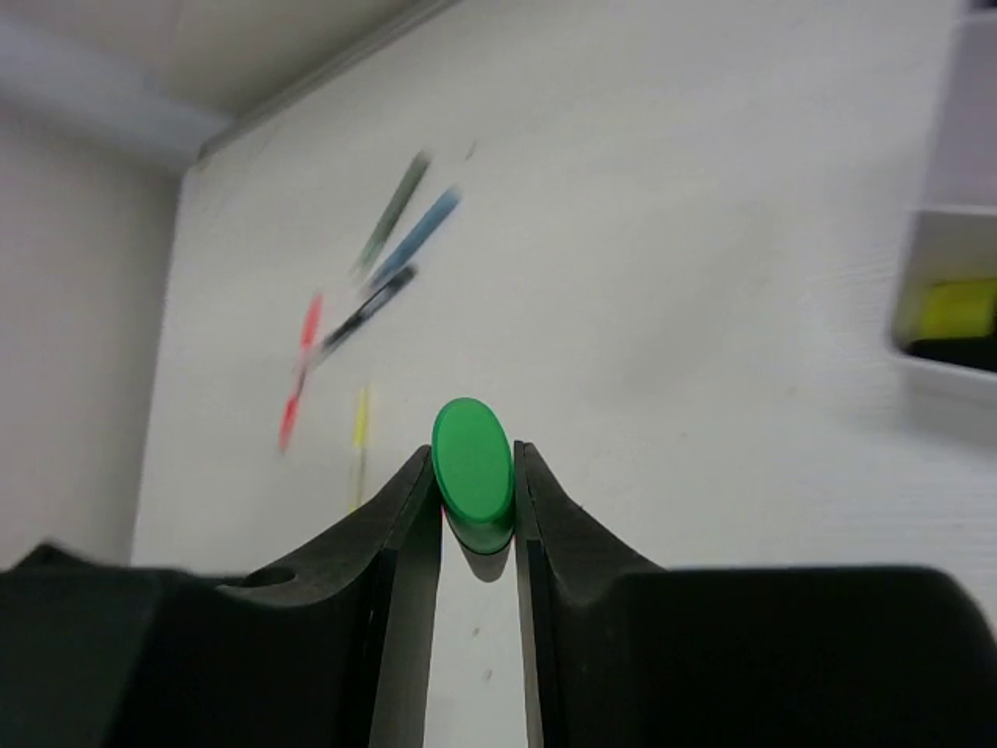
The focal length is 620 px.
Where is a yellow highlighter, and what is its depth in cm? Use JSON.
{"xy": [946, 306], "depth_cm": 23.4}
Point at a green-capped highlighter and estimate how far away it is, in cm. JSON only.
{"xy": [472, 452], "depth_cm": 12.4}
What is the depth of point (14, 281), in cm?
71.4
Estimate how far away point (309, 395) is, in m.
0.55
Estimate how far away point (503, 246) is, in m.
0.43
